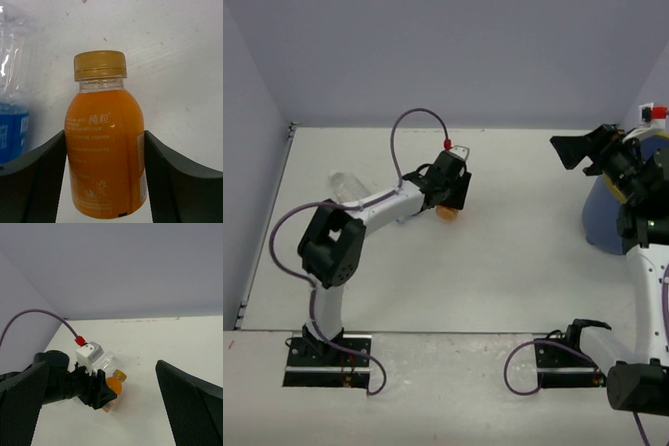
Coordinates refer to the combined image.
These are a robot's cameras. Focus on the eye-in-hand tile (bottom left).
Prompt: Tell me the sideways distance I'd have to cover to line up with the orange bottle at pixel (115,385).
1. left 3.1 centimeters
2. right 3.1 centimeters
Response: 2

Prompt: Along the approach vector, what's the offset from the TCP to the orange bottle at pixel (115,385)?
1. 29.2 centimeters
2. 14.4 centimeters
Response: 2

